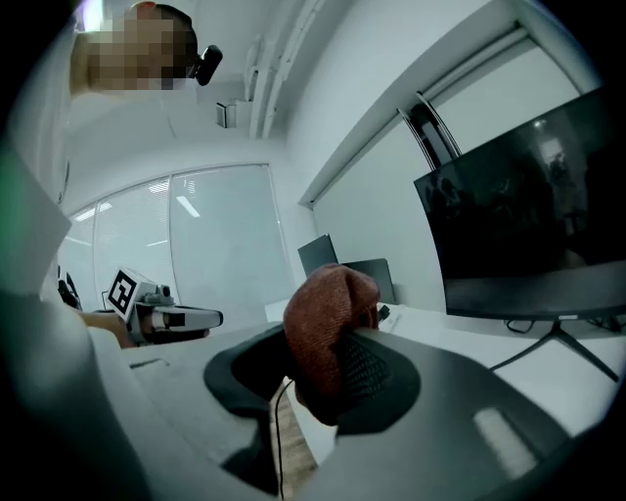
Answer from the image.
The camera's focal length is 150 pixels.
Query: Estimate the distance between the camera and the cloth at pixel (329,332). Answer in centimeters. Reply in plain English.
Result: About 9 cm from the camera.
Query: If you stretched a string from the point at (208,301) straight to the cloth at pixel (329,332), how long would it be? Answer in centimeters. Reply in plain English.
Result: Best guess: 167 cm.
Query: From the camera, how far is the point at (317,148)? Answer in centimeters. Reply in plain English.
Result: Maybe 112 cm.
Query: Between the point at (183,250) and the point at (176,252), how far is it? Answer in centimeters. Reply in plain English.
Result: Roughly 8 cm in a straight line.
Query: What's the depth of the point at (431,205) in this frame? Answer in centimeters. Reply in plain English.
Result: About 29 cm from the camera.
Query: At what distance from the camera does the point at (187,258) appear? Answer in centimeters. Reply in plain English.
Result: About 125 cm from the camera.
